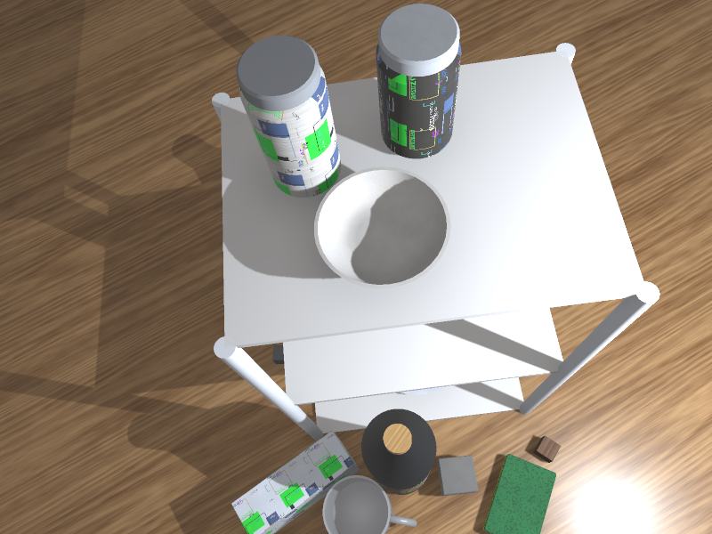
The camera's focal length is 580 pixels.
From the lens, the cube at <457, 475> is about 32.7 inches away.
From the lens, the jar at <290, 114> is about 15.6 inches away.
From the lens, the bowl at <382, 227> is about 18.8 inches away.
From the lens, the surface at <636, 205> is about 40.6 inches away.
